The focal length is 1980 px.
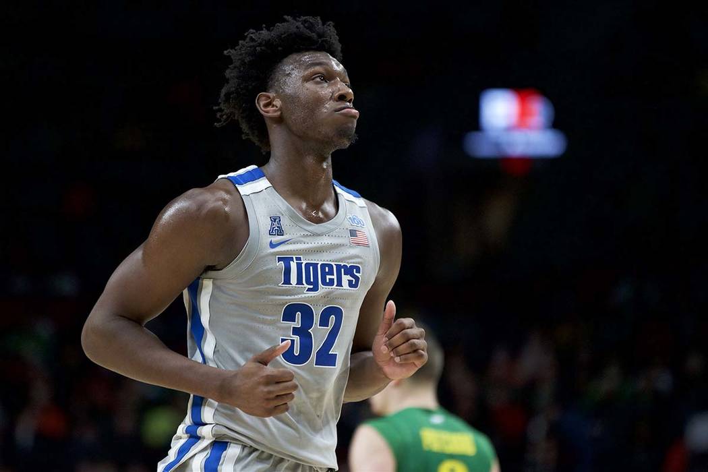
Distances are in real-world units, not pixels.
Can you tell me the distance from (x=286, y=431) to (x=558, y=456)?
11978mm

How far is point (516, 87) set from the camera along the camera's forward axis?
31.6m

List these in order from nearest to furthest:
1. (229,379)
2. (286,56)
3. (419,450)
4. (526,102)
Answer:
1. (229,379)
2. (286,56)
3. (419,450)
4. (526,102)

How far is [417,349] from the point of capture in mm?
6395

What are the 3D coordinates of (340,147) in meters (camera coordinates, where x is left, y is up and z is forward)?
(0.05, 0.32, 7.14)

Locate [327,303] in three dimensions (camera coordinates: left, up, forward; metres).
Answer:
(0.09, -0.23, 6.57)

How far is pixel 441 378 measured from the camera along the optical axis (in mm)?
20000

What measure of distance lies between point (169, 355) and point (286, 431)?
20.9 inches

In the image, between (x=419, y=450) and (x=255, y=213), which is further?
(x=419, y=450)

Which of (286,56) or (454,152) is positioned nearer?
(286,56)

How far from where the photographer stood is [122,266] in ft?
21.0

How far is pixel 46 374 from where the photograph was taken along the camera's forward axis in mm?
19531

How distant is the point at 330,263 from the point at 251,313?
0.36 meters

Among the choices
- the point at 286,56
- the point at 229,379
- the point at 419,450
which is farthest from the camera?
the point at 419,450

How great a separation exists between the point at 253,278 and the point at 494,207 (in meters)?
30.5

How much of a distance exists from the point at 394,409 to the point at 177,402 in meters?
9.00

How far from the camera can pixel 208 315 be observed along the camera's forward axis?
6.51 metres

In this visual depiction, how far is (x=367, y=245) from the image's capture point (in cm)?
698

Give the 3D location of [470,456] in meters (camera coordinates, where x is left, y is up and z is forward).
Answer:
(-0.57, -1.08, 9.70)

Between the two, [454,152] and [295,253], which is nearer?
[295,253]

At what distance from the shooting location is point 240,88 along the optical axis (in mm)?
7570

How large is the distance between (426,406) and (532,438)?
8.77m

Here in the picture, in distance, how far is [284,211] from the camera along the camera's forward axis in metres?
6.67
